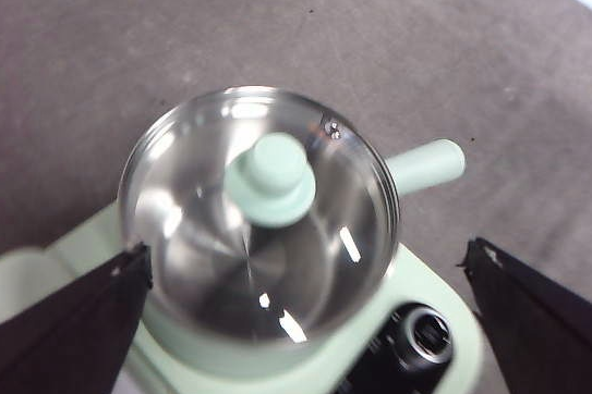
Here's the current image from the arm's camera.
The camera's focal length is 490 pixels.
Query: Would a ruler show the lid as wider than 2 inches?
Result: Yep
